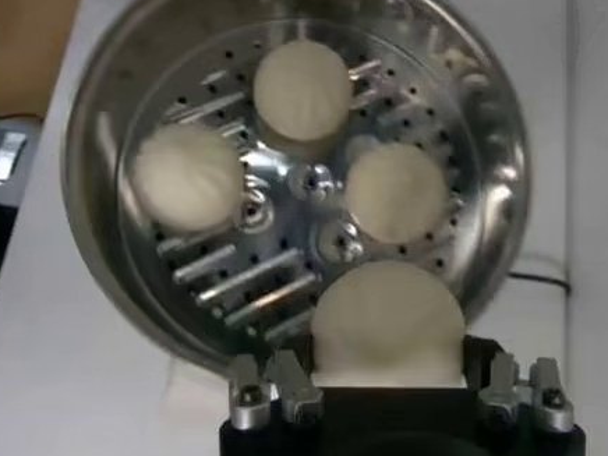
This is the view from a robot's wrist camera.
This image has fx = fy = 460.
Next, the distance between the point at (53, 359) and the point at (55, 300). Measure in cm. Just the number.
Answer:
5.7
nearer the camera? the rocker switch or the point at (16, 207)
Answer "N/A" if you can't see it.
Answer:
N/A
At which pixel can you see the held bun, and how far away, in cm? Answer "N/A" if you can't see it.
Answer:
(385, 327), 22.1 cm
